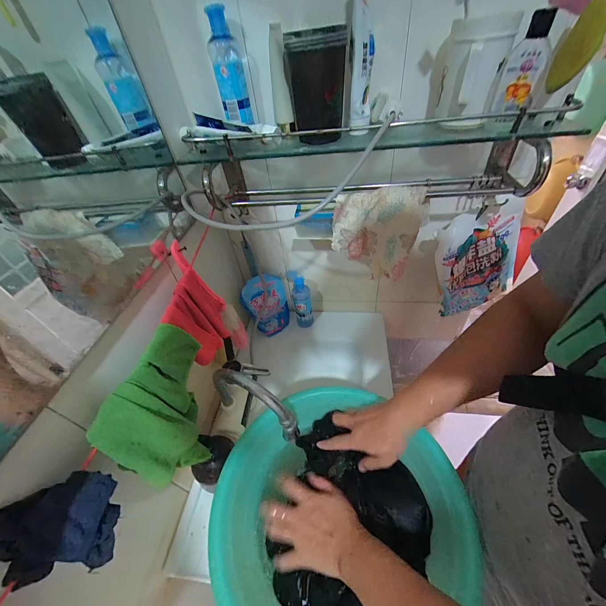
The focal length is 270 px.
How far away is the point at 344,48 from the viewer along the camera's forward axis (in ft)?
1.22

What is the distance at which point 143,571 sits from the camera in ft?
1.36

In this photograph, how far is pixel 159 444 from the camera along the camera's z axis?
328 mm

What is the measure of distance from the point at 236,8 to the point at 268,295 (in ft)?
1.74

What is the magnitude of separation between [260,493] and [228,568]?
4.34 inches

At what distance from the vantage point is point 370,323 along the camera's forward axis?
2.562 ft

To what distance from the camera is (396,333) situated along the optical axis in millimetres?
846

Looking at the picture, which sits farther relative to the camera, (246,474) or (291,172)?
(291,172)

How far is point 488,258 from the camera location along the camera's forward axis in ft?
1.99

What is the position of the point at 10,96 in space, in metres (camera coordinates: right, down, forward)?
(-0.462, -0.326, 0.429)

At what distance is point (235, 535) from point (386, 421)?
0.922ft

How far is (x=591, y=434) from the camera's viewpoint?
0.21 metres

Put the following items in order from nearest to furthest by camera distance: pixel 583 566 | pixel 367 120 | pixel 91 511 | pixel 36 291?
pixel 583 566
pixel 91 511
pixel 367 120
pixel 36 291

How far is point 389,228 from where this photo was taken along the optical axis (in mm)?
502

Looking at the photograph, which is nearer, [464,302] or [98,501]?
[98,501]

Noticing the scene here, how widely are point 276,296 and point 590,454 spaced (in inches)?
24.74

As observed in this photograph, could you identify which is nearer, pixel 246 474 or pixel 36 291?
pixel 246 474

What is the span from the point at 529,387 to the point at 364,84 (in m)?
0.44

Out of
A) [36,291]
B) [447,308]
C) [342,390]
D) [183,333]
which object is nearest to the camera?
[183,333]

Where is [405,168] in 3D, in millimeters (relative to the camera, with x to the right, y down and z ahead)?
(200, -264, 531)

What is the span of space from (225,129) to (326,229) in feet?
0.83

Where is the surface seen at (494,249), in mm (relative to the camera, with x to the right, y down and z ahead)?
(416, -117, 590)

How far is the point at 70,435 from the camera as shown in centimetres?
29.4
